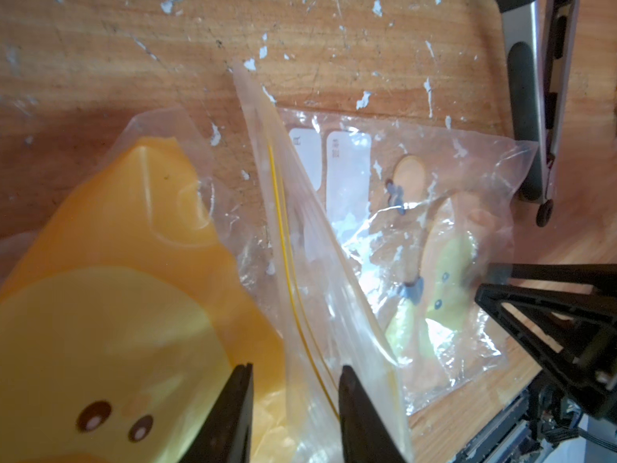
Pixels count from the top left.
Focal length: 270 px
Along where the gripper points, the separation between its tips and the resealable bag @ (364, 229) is 0.068 m.
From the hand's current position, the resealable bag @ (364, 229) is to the right.
